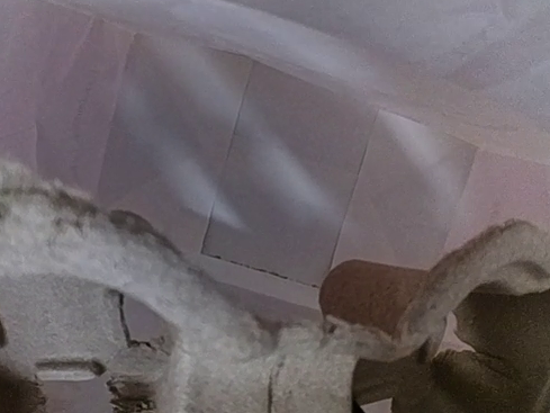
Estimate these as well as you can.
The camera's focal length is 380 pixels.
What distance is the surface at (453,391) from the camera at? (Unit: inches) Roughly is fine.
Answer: 4in
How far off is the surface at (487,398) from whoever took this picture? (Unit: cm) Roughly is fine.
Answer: 10cm
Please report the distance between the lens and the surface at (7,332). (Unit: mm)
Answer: 82mm
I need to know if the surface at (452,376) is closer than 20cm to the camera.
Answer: Yes
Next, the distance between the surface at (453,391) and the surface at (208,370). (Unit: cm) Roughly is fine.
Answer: 9cm
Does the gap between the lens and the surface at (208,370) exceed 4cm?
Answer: Yes
